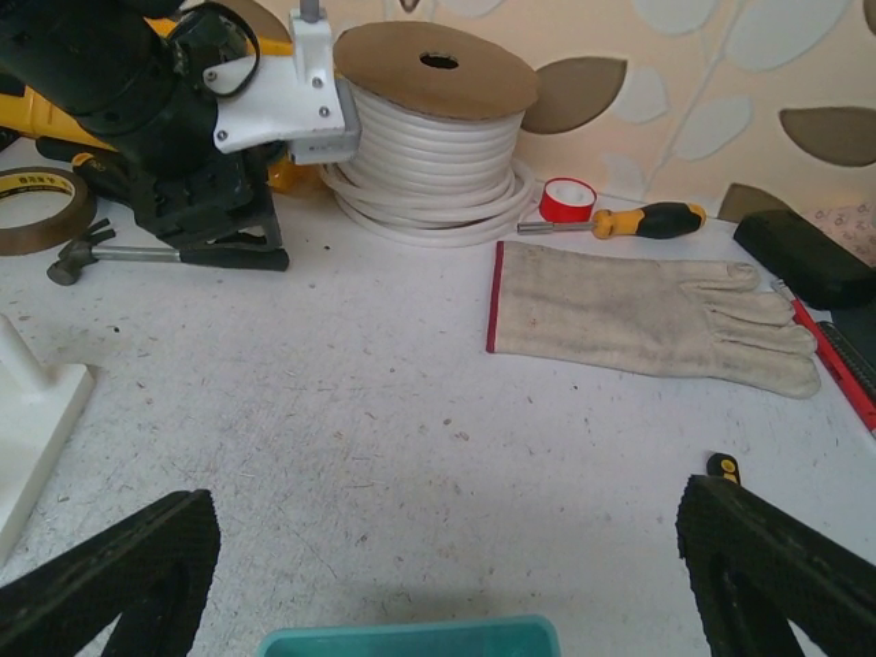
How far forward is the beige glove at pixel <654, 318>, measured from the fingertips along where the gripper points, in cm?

Around 28.8 cm forward.

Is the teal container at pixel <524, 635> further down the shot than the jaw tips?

Yes.

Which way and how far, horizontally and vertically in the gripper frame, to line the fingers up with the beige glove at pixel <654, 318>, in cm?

To center the beige glove at pixel <654, 318> on the tool axis, the gripper moves 15.8 cm to the right and 10.0 cm down.

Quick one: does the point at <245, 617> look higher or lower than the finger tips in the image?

The point at <245, 617> is lower in the image.

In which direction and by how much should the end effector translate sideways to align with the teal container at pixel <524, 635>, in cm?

Roughly 3.3 cm to the right for the teal container at pixel <524, 635>.

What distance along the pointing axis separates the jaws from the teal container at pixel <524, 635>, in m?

Looks like 0.057 m.

